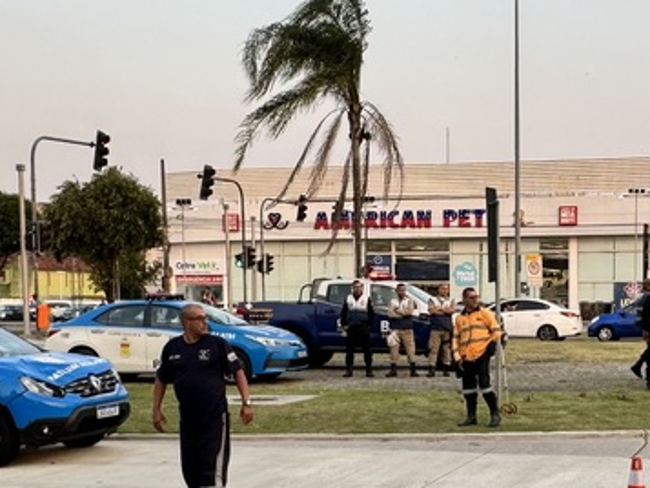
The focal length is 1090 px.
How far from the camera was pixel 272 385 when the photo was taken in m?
19.6

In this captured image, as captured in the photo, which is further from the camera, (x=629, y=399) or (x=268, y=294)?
(x=268, y=294)

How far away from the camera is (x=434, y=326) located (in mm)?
20517

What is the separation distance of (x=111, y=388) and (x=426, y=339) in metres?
9.36

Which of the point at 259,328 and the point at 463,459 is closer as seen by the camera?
the point at 463,459

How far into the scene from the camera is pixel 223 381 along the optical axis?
889 centimetres

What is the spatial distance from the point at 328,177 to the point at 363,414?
13.6 m

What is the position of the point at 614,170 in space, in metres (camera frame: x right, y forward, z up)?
(14.24, 52.49, 3.65)

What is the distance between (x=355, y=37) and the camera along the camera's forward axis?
24586mm

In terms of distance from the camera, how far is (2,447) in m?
11.9

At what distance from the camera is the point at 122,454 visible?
1275 centimetres

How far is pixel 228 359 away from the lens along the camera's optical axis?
9023 millimetres

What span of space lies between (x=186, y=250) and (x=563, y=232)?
20794mm

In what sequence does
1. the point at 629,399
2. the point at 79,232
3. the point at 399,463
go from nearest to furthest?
the point at 399,463
the point at 629,399
the point at 79,232

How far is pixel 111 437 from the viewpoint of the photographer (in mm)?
13863

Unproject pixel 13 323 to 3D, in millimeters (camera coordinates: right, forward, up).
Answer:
(-13071, 50881, -3415)

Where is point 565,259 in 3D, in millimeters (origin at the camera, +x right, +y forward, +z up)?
(11316, 50645, -750)

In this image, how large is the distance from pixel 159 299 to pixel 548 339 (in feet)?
48.5

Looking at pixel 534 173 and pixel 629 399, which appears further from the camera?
pixel 534 173

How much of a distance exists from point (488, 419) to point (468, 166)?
44.0 meters

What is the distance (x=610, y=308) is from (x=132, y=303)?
30.9 m

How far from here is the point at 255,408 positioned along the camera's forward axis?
15787 mm

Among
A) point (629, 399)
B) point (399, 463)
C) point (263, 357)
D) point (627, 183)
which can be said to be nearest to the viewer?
point (399, 463)
